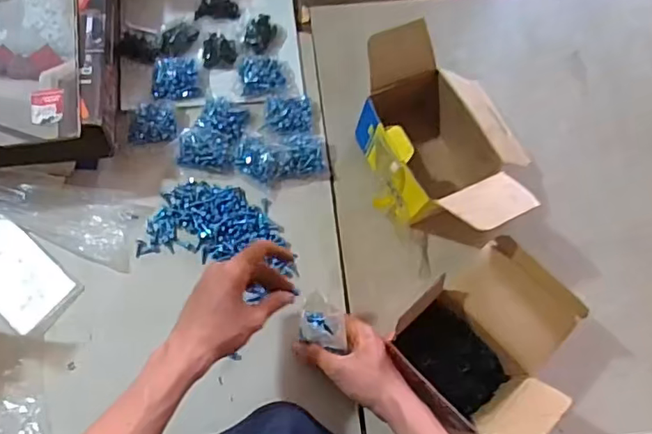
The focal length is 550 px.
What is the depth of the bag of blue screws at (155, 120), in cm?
71.1
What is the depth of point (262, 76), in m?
0.720
